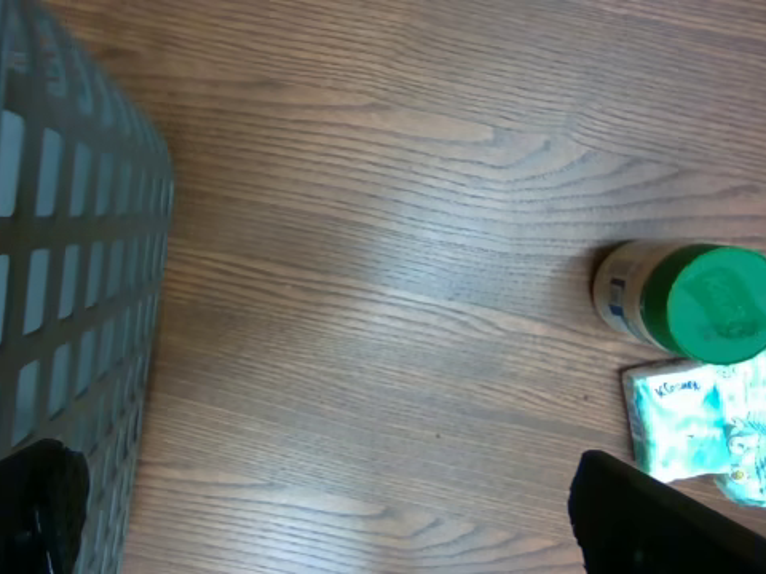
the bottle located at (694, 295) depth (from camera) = 28cm
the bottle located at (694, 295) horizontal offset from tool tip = 20cm right
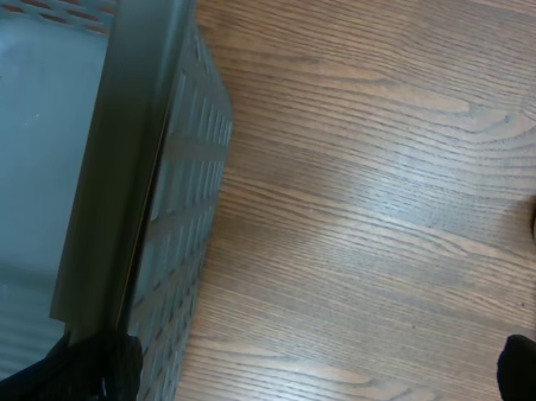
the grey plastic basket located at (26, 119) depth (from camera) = 35cm
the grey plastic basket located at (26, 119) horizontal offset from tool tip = 27cm left
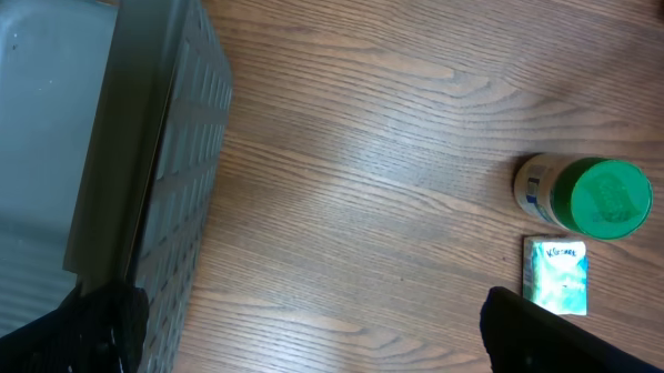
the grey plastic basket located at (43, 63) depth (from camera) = 35cm
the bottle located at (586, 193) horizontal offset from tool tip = 22cm right
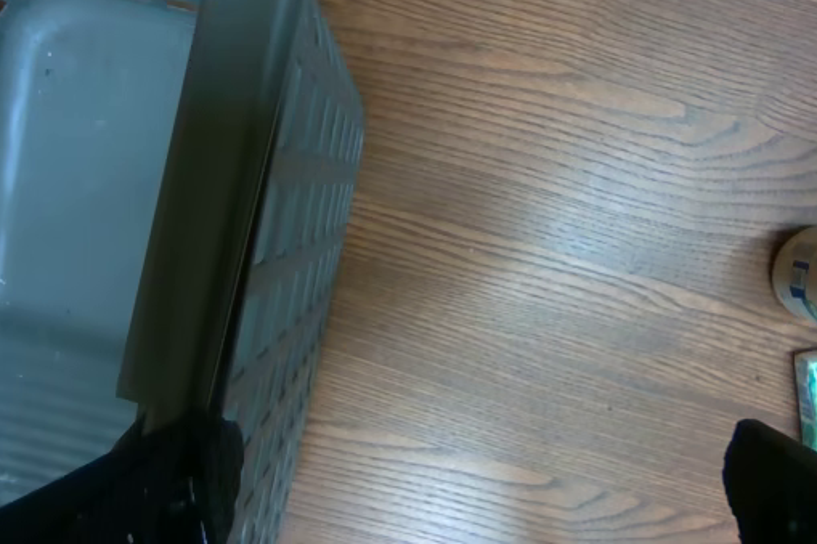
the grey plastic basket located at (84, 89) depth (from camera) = 35cm
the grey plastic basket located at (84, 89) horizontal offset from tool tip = 27cm left
